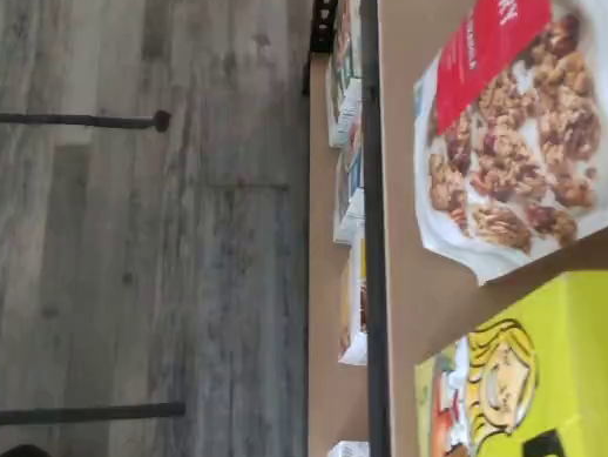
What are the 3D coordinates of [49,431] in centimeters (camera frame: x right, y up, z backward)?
(-35.1, -28.1, -99.9)

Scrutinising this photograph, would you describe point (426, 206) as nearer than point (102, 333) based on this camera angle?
Yes

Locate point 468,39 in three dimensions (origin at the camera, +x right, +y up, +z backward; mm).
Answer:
(72, 82, -306)

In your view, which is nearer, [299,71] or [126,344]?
[126,344]

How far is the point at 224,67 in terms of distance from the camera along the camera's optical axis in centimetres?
123.7

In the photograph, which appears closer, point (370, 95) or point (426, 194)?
point (426, 194)

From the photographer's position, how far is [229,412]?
1019 millimetres

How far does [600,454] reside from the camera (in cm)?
17.1

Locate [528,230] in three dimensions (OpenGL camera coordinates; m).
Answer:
(0.092, -0.001, -0.287)

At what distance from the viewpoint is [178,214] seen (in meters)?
1.129

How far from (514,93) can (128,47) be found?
1.079 meters

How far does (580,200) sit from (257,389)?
0.837m

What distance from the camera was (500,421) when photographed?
21.8 cm

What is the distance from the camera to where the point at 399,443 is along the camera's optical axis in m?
0.316

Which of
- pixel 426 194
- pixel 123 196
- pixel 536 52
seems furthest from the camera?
pixel 123 196

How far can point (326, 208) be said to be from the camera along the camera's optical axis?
106.7 centimetres

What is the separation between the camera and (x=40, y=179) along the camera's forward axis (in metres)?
1.140

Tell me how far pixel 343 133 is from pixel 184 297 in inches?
13.52

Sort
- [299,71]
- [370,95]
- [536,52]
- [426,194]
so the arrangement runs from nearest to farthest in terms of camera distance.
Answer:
[536,52] → [426,194] → [370,95] → [299,71]

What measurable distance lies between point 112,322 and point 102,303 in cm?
3.3

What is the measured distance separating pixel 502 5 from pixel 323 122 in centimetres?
84.4

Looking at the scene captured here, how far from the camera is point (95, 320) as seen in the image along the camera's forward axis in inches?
41.72

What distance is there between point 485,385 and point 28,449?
2.573ft
